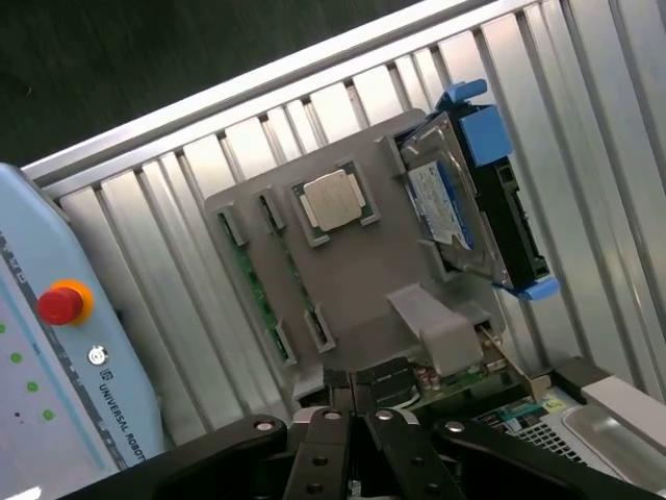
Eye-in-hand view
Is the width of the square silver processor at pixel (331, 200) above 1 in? yes
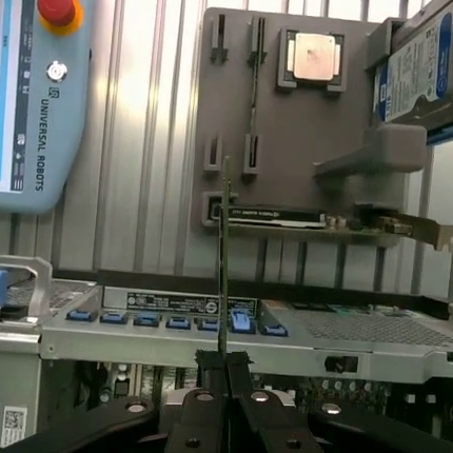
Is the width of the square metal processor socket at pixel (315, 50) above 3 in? no
